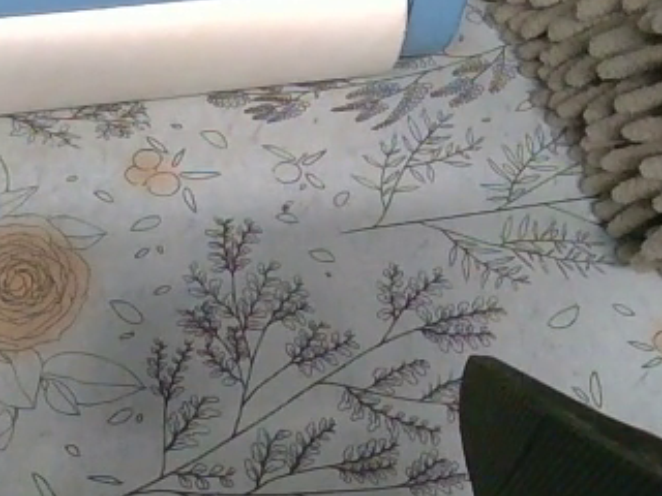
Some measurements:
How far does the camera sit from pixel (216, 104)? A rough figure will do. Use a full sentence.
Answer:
The distance from the camera to pixel (216, 104) is 25 cm.
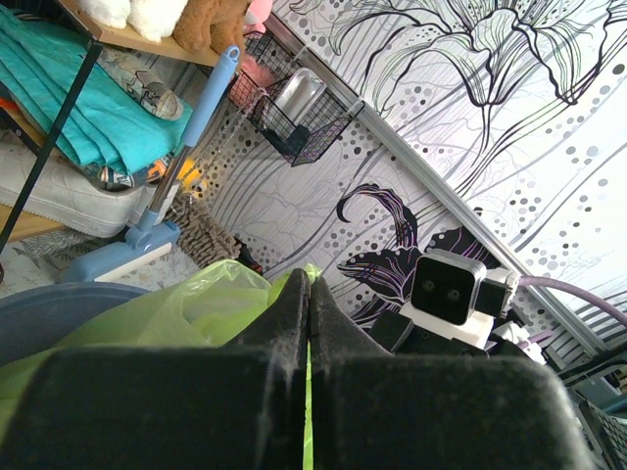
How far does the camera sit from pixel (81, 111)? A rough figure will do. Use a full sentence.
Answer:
The distance from the camera to pixel (81, 111) is 47 cm.
